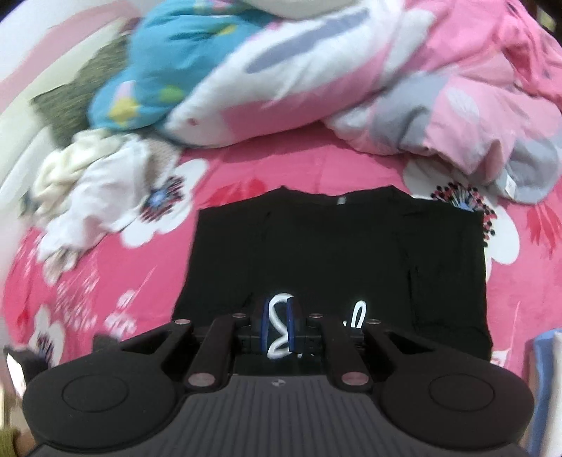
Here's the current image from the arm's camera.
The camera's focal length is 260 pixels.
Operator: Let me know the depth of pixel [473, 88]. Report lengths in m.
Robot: 0.293
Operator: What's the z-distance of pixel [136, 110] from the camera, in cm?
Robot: 48.6
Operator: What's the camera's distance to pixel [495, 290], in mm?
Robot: 302
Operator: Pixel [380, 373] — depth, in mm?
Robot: 68
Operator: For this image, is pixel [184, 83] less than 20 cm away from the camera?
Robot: no
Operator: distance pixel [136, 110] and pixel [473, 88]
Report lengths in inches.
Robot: 27.0
